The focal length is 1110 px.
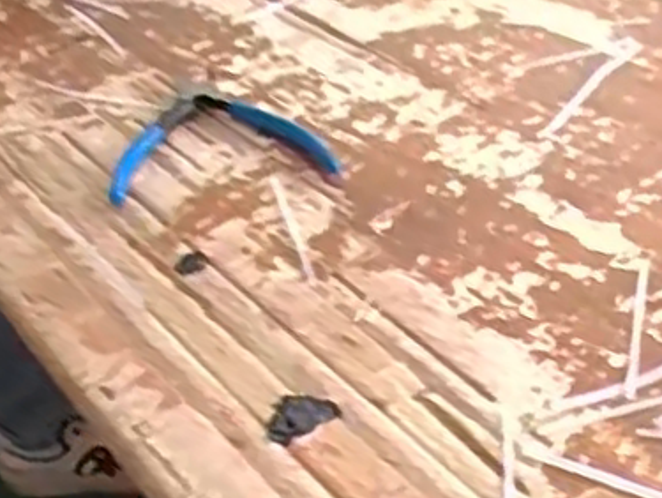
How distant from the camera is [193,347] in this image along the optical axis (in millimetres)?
518

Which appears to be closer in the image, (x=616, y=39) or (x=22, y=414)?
(x=616, y=39)

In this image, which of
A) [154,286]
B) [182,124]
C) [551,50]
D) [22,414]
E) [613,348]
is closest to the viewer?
[613,348]

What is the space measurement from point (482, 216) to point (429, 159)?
64mm

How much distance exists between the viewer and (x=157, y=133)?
66.7 cm

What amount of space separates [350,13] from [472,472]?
44.8cm

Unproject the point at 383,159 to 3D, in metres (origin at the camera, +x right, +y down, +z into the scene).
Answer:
(0.030, -0.051, 0.643)

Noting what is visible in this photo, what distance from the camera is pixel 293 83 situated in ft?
2.377

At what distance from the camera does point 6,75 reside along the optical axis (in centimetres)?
74.3

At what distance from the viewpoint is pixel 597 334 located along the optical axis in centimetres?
51.4

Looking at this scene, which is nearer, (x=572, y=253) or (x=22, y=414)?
(x=572, y=253)

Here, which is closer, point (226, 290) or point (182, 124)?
point (226, 290)

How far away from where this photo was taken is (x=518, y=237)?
57.8 centimetres

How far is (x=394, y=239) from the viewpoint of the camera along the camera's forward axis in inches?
22.96

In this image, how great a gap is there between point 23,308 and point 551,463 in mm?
262

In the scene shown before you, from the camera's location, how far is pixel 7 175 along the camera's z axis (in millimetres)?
648

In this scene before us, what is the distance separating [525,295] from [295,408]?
13.1 cm

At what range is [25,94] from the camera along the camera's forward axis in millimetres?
718

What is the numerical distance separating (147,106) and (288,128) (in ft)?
0.329

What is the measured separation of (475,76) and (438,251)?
0.637 feet

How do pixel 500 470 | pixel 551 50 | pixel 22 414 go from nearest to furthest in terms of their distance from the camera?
pixel 500 470 < pixel 551 50 < pixel 22 414

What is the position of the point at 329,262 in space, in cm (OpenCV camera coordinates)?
(-0.1, 0.7, 56.6)

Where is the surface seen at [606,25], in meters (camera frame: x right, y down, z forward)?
(0.189, -0.153, 0.774)
